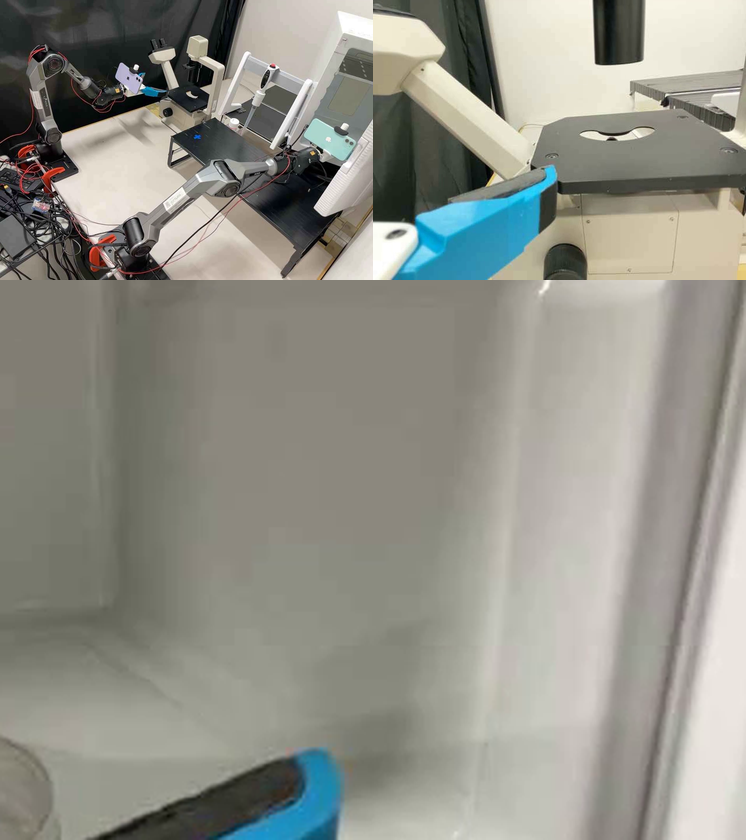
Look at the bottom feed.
- For this image, determine the depth of the white chamber near (319, 456). Round it.
- 28 centimeters
- is point (548, 323) nearer to camera compared to point (307, 680)
(Y/N)
- Y
- Camera distance of point (684, 796)? Round it.
- 18 centimeters
- please estimate depth for point (392, 735)
Round it.
- 26 centimeters
- What's the depth of point (30, 446) in this frame? Round it.
- 39 centimeters
- Guess how far point (453, 313) is from the lens. Round it.
- 23 centimeters
- What distance is point (660, 498) from the camera at? Round it.
- 20 centimeters
